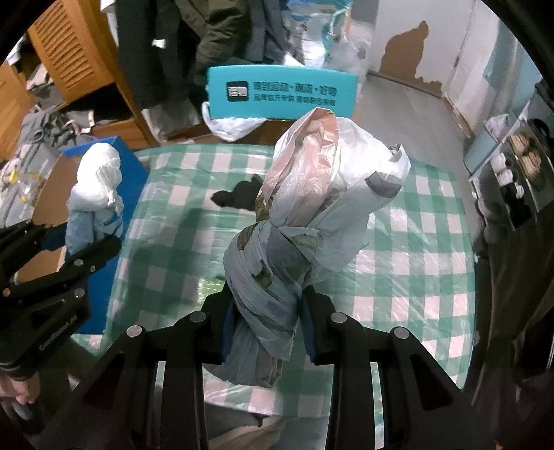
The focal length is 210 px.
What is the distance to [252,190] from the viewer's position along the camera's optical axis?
29.6 centimetres

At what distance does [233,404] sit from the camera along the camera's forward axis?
18.9cm

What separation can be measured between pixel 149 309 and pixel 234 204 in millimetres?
202

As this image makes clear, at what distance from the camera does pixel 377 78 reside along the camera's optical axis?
1114mm

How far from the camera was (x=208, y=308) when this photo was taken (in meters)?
0.084

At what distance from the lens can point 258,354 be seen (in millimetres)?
93

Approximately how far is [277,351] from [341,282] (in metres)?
0.210

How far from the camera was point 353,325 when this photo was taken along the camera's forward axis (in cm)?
6.7

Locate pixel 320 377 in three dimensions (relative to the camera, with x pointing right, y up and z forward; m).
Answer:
(0.067, -0.194, 0.213)

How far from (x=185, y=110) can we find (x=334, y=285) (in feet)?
2.717

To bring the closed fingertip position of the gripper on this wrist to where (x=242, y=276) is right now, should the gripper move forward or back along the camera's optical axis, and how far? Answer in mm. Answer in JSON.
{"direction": "back", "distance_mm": 41}

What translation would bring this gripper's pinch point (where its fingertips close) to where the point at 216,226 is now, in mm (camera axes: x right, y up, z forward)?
(-78, 33, 186)

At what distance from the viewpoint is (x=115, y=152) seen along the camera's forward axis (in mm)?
118

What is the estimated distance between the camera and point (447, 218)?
10.93 inches

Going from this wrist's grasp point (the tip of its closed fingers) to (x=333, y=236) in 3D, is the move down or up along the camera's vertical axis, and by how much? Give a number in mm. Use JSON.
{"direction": "up", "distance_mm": 31}

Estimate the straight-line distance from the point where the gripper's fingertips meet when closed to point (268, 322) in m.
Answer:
0.042

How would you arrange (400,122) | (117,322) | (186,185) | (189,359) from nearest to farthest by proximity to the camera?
1. (189,359)
2. (117,322)
3. (186,185)
4. (400,122)

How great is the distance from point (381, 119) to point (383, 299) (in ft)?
3.375

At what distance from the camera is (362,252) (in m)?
0.291

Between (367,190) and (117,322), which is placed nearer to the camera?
(367,190)

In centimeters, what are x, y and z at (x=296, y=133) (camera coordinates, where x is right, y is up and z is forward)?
(1.3, 4.0, 8.8)

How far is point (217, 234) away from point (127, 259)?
15.7 cm

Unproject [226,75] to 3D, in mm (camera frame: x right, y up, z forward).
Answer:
(-93, 334, 391)

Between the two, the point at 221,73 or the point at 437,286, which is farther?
the point at 221,73

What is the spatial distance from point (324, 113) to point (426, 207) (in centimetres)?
32.7

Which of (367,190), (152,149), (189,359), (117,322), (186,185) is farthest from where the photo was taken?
(152,149)

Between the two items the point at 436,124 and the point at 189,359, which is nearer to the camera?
the point at 189,359
